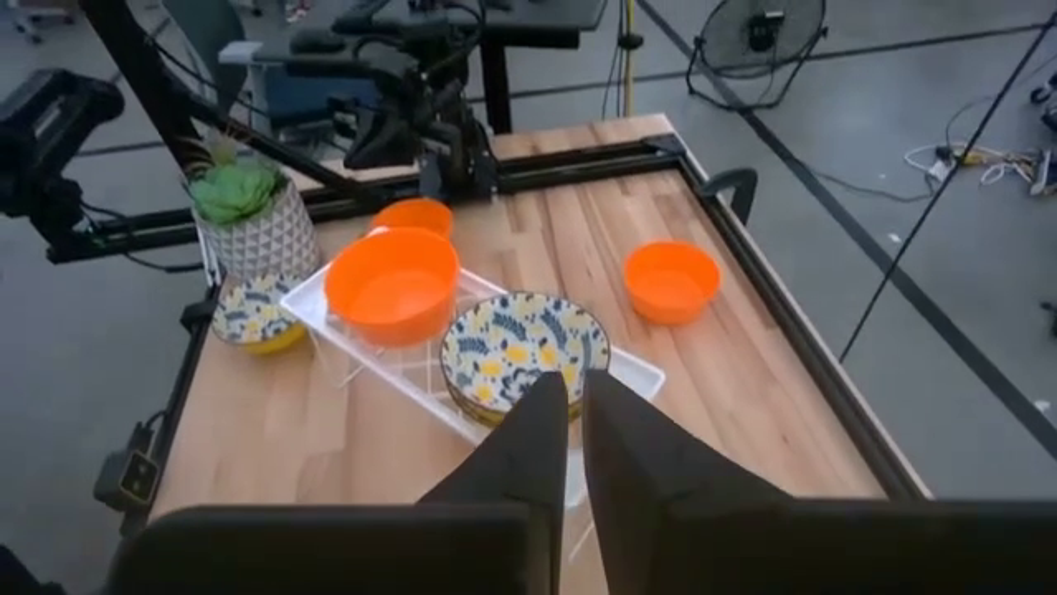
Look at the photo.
What's the potted green plant's width? Tell me briefly.
Answer: Around 5.0 in across.
Set the gripper width for the plain orange mini bowl at pixel [390, 281]: how wide is it? Tell me briefly.
Answer: Probably around 4.5 in.
how long is the thing, the potted green plant
Tell me briefly.
Answer: That's around 7.2 in.
